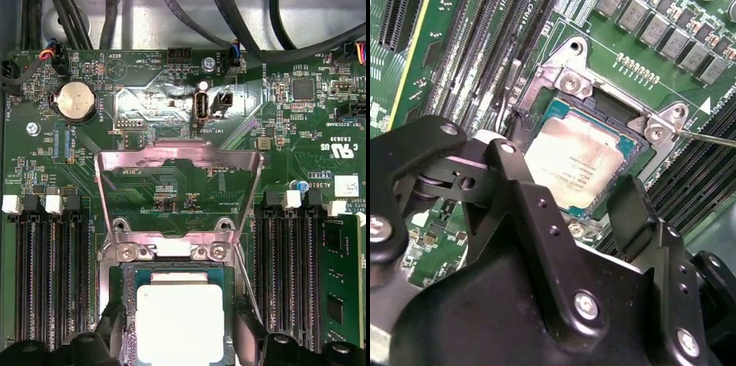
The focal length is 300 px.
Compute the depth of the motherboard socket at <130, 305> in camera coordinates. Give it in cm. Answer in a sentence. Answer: From where the picture was taken, the motherboard socket at <130, 305> is about 15.3cm away.
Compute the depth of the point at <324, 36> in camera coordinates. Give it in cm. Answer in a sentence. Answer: From where the picture was taken, the point at <324, 36> is about 18.8cm away.
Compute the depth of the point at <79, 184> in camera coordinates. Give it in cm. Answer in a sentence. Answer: From where the picture was taken, the point at <79, 184> is about 15.8cm away.
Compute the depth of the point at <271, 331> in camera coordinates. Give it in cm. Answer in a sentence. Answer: From where the picture was taken, the point at <271, 331> is about 15.9cm away.
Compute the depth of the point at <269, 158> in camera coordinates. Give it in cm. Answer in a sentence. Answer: From where the picture was taken, the point at <269, 158> is about 16.7cm away.
